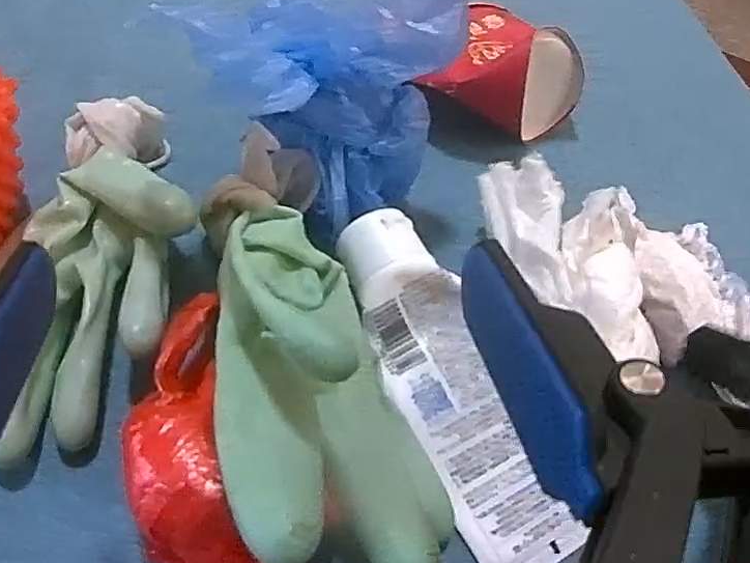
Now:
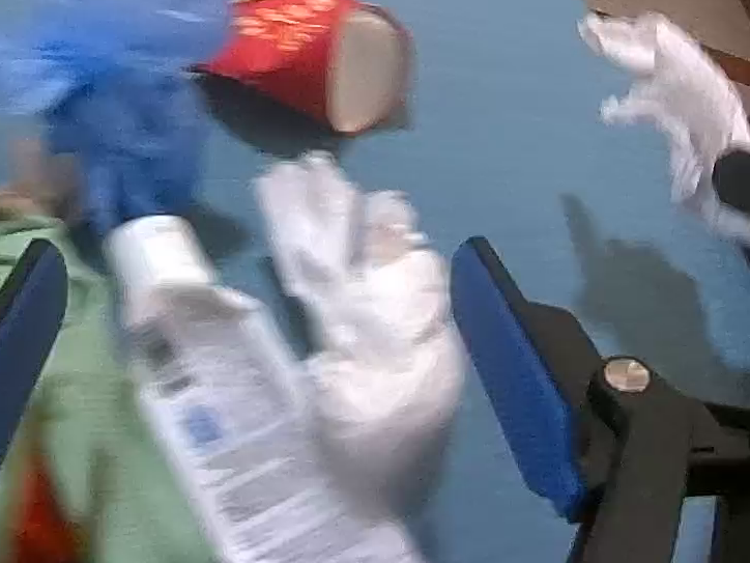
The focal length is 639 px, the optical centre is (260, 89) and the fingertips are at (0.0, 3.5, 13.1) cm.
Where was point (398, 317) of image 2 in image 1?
[619, 295]
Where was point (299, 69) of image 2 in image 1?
[490, 82]
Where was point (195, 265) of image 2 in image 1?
[425, 254]
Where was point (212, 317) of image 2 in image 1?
[441, 301]
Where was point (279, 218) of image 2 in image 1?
[497, 212]
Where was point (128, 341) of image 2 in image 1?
[370, 323]
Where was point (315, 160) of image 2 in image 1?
[533, 161]
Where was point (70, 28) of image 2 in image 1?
[306, 32]
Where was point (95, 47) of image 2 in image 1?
[329, 52]
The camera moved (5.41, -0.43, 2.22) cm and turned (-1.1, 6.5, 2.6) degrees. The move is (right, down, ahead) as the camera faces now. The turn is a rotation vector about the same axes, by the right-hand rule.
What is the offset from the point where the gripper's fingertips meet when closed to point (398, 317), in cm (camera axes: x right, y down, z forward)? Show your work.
Match in image 1: (619, 295)
Lens distortion: too large to triangulate
Estimated depth ≈ 15.6 cm
Right of the camera ≈ 3.6 cm
Down from the camera ≈ 5.9 cm
Offset = (right, down, depth) - fingertips = (3.6, 5.9, 15.6) - (0.0, 3.5, 13.1) = (3.6, 2.4, 2.5) cm
Between the fingers? no
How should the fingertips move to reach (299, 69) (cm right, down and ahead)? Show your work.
Match in image 1: (490, 82)
Lens distortion: too large to triangulate
Estimated depth ≈ 23.9 cm
Right of the camera = (x - centre x) × depth / focal length = (299 - 260) × 23.9 / 639 = 1.5 cm
Down from the camera = (y - centre y) × depth / focal length = (69 - 89) × 23.9 / 639 = -0.7 cm
Offset = (right, down, depth) - fingertips = (1.5, -0.7, 23.9) - (0.0, 3.5, 13.1) = (1.5, -4.2, 10.8) cm
Between the fingers? no
